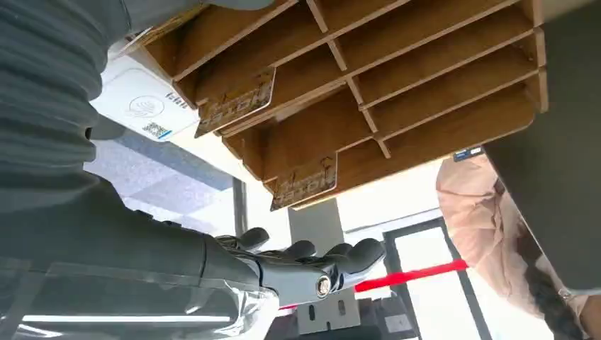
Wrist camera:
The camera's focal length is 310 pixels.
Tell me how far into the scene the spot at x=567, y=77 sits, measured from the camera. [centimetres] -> 24.0 cm
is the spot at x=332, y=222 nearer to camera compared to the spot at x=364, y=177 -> No
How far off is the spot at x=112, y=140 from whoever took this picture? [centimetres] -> 149.7 cm
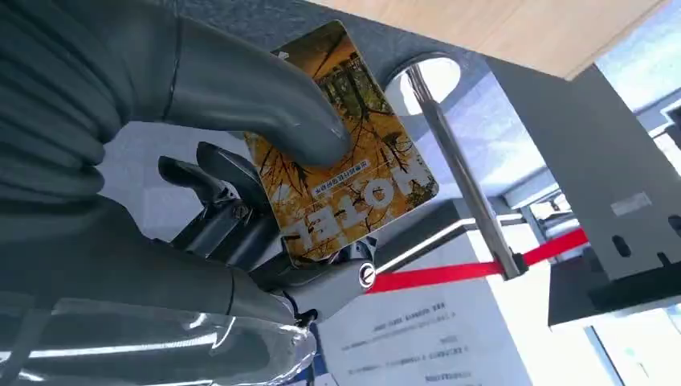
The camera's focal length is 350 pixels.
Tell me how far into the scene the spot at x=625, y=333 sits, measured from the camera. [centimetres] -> 274.0 cm
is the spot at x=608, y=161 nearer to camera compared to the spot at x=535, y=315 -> Yes
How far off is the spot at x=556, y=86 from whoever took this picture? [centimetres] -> 86.9 cm
